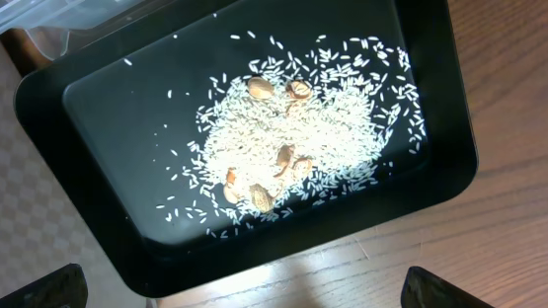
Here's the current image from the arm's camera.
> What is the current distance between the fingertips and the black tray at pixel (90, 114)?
207 millimeters
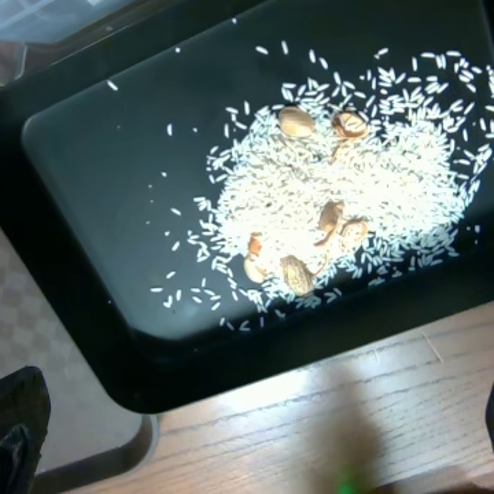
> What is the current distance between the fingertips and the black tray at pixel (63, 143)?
205 millimeters
